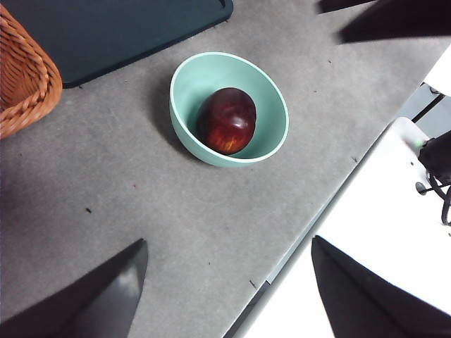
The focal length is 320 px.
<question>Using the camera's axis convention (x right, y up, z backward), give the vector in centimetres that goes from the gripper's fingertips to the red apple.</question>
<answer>(-0.4, 8.0, -17.0)</answer>
